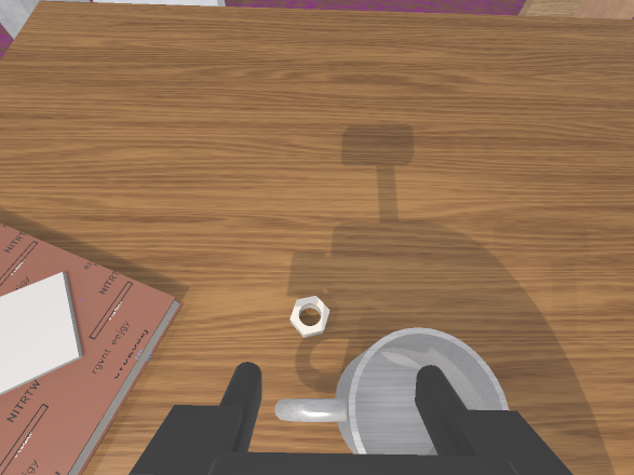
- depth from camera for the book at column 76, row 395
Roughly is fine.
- Approximately 0.20m.
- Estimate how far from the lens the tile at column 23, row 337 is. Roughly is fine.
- Approximately 0.22m.
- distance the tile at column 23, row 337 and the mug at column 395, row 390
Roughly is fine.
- Approximately 0.25m.
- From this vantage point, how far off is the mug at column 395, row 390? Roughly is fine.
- Approximately 0.22m.
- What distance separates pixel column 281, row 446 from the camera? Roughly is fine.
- Approximately 0.21m.
